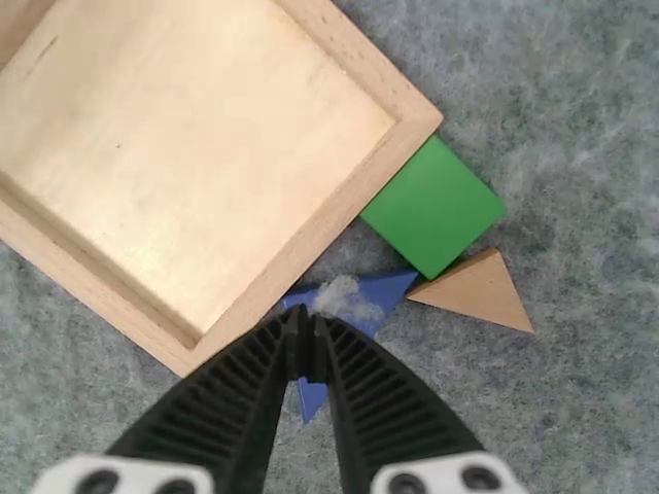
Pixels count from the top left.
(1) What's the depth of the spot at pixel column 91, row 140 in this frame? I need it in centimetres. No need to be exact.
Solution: approx. 16 centimetres
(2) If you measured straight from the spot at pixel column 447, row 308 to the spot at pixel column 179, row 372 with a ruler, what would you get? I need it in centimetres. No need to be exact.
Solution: approx. 10 centimetres
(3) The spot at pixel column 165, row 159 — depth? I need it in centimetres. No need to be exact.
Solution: approx. 16 centimetres
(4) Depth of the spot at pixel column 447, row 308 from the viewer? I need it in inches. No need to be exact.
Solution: approx. 6 inches
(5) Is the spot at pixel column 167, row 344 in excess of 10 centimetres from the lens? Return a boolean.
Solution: true
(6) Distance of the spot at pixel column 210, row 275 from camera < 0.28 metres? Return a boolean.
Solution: true
